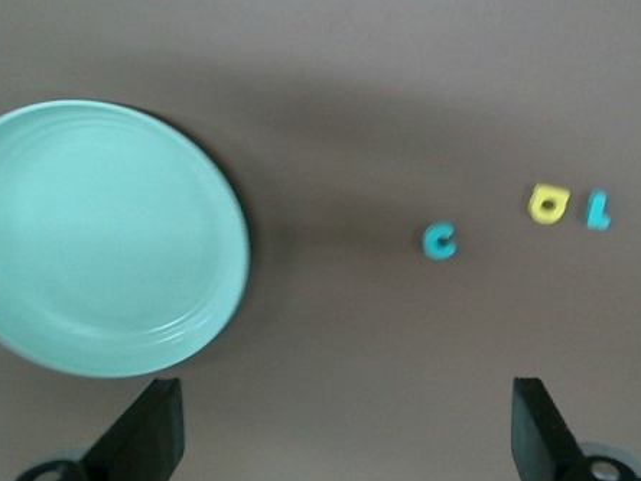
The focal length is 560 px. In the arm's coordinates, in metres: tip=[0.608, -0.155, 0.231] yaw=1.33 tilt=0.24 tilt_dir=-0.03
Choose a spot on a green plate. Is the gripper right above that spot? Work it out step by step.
Green plate: at (91, 237)
Spot straight below the gripper: (351, 160)
Gap right in the picture ≈ -0.183 m
Gap up in the picture ≈ -0.048 m
Picture right, in the arm's axes = (cos(yaw), sin(yaw)) = (cos(1.33), sin(1.33)) = (0.238, 0.971)
Picture up, in the arm's axes = (-sin(yaw), cos(yaw)) = (-0.971, 0.238)
Move = gap right × picture right + gap up × picture up = -0.183 × (0.238, 0.971) + (-0.048) × (-0.971, 0.238) = (0.003, -0.189) m
New position = tip + move = (0.608, -0.155) + (0.003, -0.189) = (0.611, -0.344) m
Length of the move = √(0.003² + (-0.189)²) = 0.189 m
Lined up (within 0.02 m)? 0.189 ≥ 0.02, so no
